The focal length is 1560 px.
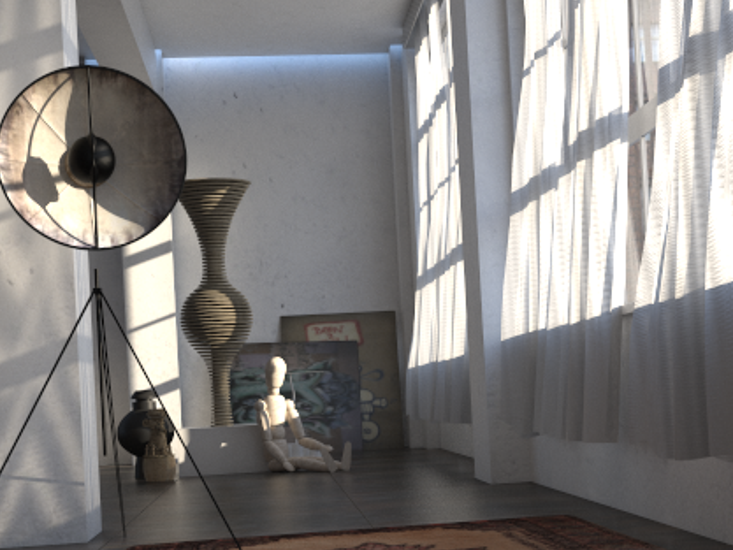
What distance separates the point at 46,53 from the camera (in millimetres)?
6841

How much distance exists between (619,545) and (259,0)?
364 inches

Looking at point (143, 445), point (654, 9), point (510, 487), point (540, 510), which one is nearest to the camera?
point (654, 9)

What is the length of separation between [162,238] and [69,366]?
8.65 m

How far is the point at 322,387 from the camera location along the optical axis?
15501 millimetres

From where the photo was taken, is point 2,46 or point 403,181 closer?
point 2,46

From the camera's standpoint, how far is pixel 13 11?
6.85m

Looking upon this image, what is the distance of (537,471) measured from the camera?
869 centimetres

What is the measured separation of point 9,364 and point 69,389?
27 cm

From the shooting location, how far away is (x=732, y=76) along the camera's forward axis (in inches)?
173

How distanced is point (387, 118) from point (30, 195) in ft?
32.4

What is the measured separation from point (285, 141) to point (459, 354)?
568 cm

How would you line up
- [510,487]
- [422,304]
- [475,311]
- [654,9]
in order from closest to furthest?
[654,9], [510,487], [475,311], [422,304]

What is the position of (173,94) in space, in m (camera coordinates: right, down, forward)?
(-1.90, -1.79, 15.83)

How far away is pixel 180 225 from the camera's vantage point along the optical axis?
15.7 metres

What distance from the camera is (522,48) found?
9017mm

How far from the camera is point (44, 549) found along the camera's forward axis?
6.49 meters

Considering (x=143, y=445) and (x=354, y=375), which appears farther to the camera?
(x=354, y=375)

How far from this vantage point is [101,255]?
15662 millimetres

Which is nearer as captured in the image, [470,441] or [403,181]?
[470,441]

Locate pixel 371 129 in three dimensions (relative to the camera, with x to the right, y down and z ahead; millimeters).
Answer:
(64, -1471, 15924)

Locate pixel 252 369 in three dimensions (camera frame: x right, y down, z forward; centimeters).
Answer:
(-111, 94, 1550)

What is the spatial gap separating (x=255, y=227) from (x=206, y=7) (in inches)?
107
